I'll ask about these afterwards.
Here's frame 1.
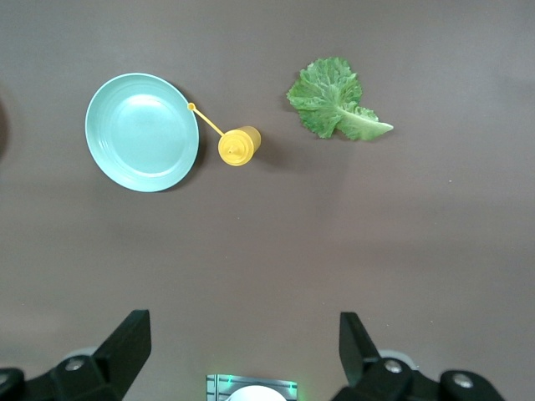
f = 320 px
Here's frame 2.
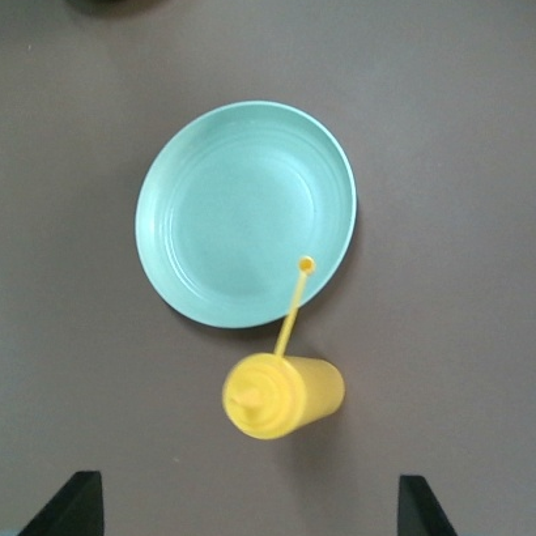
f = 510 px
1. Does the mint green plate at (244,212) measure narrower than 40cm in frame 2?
Yep.
